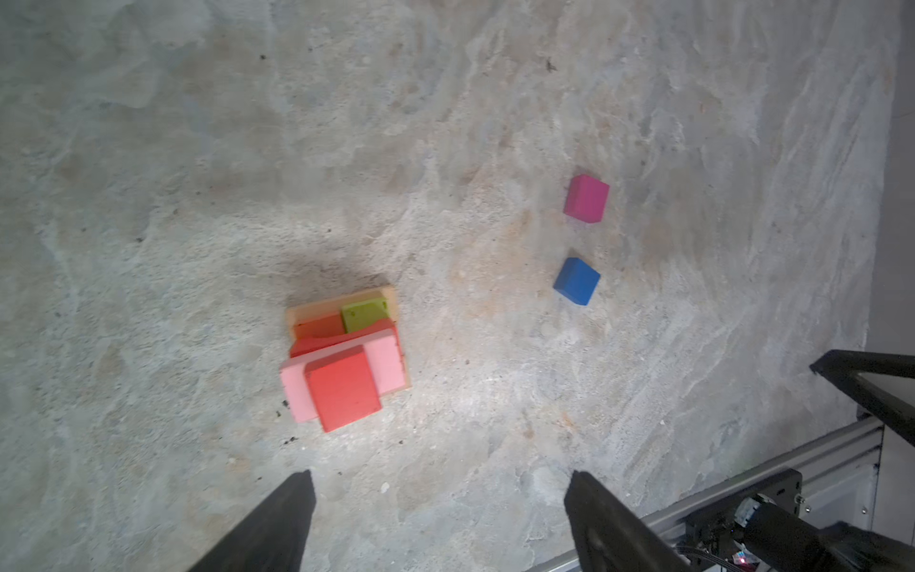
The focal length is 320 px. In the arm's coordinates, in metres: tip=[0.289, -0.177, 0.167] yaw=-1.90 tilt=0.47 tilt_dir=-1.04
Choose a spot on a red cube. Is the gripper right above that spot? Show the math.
Red cube: pixel (343, 387)
Going straight down, the gripper lands at: (391, 384)
Error right in the picture: about -0.025 m
Error up in the picture: about 0.006 m
Picture right, in the arm's axes = (cos(yaw), sin(yaw)) = (cos(-1.90), sin(-1.90)) = (-0.323, -0.946)
Picture up, in the arm's axes = (-sin(yaw), cos(yaw)) = (0.946, -0.323)
Move = error right * picture right + error up * picture up = -0.025 * (-0.323, -0.946) + 0.006 * (0.946, -0.323) = (0.014, 0.022) m
Goal = tip + move = (0.289, -0.177) + (0.014, 0.022) = (0.303, -0.155) m
Length of the move = sqrt(0.014^2 + 0.022^2) = 0.026 m
Lined up (within 0.02 m)? 0.026 >= 0.02, so no
